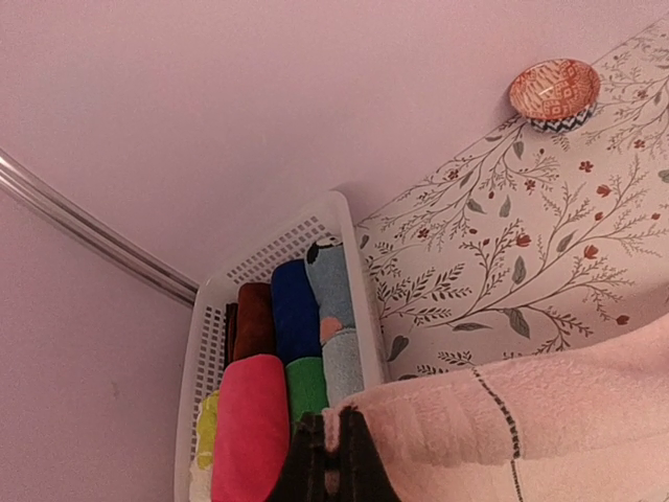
> Which is the more faraway one, the spot at (482,450) or the spot at (612,93)? Reply in plain English.
It's the spot at (612,93).
> distance the spot at (482,450) and the spot at (217,401)
Reply in plain English.
My estimate is 29.0 centimeters.
> Depth to the spot at (234,327), please. Reply in plain English.
Estimated at 46.1 centimeters.
> Please compute the straight-line distance between the spot at (234,327) and the spot at (114,331). Reply in plain English.
That's roughly 16.7 centimeters.
